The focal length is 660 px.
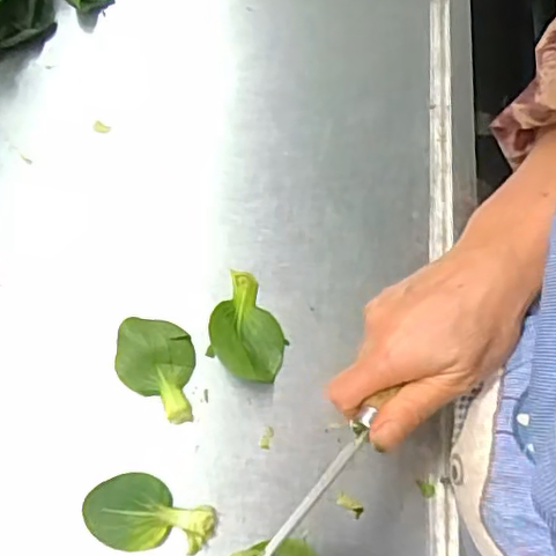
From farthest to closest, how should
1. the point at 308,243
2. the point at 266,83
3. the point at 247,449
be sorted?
the point at 266,83, the point at 308,243, the point at 247,449

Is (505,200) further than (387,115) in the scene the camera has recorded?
No

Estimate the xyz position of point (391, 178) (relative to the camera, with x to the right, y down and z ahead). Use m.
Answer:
(0.086, -0.075, 0.502)

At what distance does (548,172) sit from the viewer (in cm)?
35.2

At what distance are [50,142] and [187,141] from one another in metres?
0.11

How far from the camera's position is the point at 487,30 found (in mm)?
1401

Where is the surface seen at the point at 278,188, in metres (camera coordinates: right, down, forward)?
(0.000, -0.067, 0.497)

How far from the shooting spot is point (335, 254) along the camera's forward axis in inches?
18.83

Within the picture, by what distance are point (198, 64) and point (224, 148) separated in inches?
3.41

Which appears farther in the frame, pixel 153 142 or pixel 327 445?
pixel 153 142

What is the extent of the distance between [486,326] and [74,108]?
34.8 cm

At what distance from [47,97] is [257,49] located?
0.573ft

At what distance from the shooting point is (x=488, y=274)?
1.116 feet

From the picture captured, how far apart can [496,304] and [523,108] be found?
0.11 metres

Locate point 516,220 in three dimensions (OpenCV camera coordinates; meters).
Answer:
(0.122, -0.030, 0.346)

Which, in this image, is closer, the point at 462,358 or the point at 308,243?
the point at 462,358

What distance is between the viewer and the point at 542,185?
1.150 ft

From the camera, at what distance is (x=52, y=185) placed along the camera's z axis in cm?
48.6

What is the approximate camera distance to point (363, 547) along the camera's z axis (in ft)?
1.36

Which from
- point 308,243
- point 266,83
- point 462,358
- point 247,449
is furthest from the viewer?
point 266,83

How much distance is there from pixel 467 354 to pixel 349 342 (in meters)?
0.14

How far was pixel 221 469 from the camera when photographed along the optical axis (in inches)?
16.70

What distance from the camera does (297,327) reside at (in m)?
0.46
